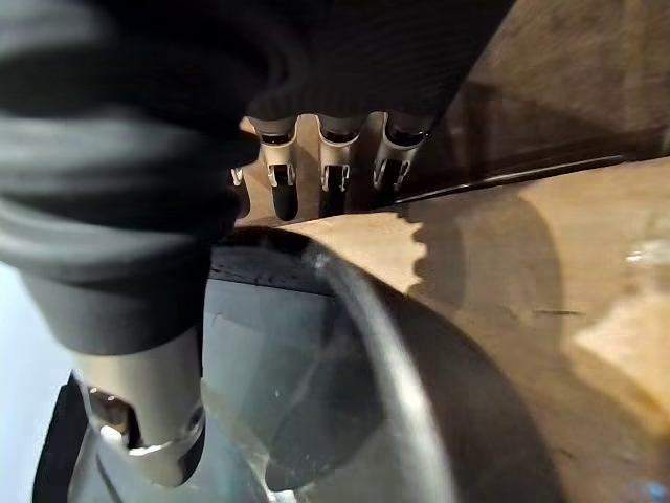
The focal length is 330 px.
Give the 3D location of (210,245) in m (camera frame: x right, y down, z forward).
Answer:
(-0.019, -0.004, 0.059)

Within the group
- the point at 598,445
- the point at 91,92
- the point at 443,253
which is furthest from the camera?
the point at 443,253

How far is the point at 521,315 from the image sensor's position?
7.2cm

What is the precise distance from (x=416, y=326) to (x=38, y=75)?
0.211 feet

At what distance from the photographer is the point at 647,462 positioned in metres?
0.056

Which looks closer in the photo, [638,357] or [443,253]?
[638,357]

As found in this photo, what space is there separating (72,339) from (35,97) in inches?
1.42

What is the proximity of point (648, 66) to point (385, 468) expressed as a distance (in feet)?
0.423

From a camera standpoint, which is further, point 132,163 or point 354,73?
point 354,73

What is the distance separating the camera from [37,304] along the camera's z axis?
52 mm

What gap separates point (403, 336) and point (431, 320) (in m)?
0.013

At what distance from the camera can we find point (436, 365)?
0.193ft

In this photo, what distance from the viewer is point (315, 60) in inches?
2.38

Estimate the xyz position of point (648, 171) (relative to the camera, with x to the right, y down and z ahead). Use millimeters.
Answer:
(81, -24, 81)

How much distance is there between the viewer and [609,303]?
69 millimetres

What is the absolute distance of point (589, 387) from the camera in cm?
6.4

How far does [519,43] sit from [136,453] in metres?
0.143

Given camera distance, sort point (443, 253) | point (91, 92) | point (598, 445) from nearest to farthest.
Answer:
point (91, 92)
point (598, 445)
point (443, 253)

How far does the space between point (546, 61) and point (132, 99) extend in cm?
10.9

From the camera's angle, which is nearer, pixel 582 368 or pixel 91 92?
pixel 91 92

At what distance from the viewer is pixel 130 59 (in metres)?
0.038

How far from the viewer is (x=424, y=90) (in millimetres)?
76

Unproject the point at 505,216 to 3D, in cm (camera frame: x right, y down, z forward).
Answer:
(4.9, -1.3, 8.8)
